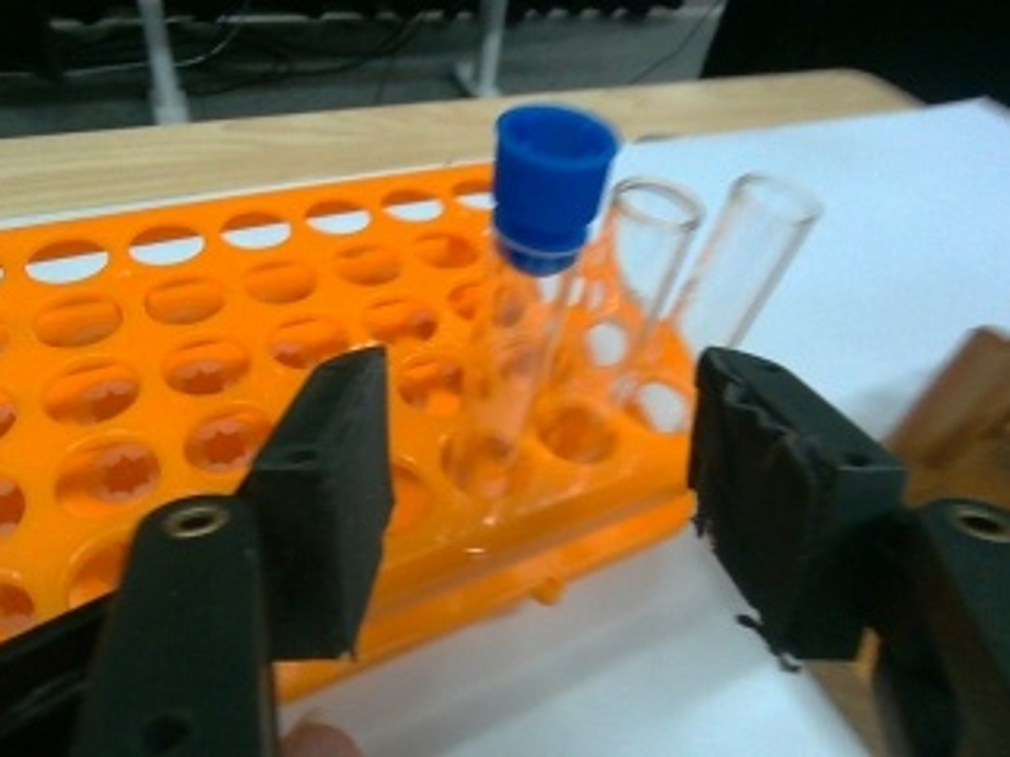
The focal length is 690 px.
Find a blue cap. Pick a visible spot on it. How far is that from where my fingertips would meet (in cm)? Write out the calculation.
Where the fingertips would meet: at (538, 425), depth ≈ 11.4 cm
Blue cap: at (557, 143), depth ≈ 9.1 cm
Forward = object depth - fingertip depth = 9.1 - 11.4 = -2.3 cm
Right of the fingertips ≈ 0.1 cm
Down from the fingertips ≈ -3.9 cm
Distance = √(forward² + right² + down²) = √((-2.3)² + 0.1² + (-3.9)²) = 4.5 cm
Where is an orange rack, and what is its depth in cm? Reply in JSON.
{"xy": [58, 364], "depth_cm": 14.2}
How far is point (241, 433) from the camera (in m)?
0.139
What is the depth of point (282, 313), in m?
0.161
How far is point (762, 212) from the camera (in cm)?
12.0
